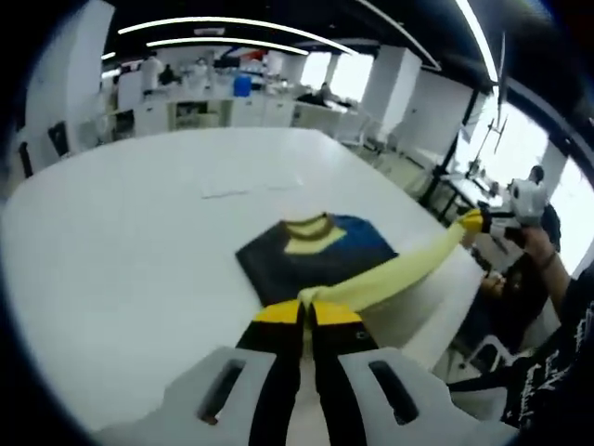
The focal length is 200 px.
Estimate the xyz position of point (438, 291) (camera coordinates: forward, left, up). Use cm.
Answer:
(37.4, -32.5, -17.6)

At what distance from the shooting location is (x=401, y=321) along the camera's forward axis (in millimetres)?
301

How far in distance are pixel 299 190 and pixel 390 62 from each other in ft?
14.928

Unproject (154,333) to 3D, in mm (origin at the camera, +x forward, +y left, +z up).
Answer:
(189, 220, -168)

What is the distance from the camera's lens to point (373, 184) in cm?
72.6

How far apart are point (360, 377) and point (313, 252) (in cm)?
34.2

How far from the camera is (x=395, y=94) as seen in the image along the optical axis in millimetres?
3317

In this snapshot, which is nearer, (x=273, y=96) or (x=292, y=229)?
(x=292, y=229)

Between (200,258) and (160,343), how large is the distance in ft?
0.563

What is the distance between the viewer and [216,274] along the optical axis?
30.3cm

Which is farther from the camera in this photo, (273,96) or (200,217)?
(273,96)

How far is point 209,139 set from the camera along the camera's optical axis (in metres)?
0.731

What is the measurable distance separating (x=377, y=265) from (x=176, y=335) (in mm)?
394

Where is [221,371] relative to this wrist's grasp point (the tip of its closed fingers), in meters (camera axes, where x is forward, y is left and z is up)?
(-0.076, 0.026, -0.002)

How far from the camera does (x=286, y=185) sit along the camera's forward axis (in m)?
0.567

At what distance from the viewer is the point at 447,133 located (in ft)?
10.781

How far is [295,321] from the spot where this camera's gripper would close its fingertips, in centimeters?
3.6

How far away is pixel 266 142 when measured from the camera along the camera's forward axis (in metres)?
0.808

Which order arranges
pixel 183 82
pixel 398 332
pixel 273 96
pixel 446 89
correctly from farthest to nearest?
pixel 446 89
pixel 273 96
pixel 183 82
pixel 398 332

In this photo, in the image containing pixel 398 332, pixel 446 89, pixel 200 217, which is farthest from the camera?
pixel 446 89

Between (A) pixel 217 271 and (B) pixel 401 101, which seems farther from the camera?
(B) pixel 401 101

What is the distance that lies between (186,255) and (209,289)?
0.086 metres

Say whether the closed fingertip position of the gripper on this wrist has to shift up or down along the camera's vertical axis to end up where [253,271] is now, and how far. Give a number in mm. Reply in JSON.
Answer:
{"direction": "down", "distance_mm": 40}

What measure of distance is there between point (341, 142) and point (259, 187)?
7.037ft

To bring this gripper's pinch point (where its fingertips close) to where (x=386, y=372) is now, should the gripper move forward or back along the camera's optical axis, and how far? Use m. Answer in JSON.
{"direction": "back", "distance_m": 0.075}

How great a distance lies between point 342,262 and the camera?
15.09 inches

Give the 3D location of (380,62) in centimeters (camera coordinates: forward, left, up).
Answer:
(320.4, -174.7, 353.9)
